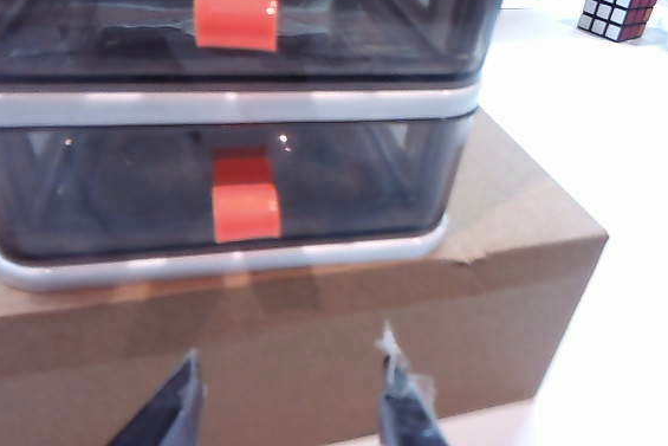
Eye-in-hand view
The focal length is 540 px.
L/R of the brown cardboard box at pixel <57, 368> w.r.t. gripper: left
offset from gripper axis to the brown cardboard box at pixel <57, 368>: 7 cm to the left, 5 cm down
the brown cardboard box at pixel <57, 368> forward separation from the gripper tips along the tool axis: 4 cm
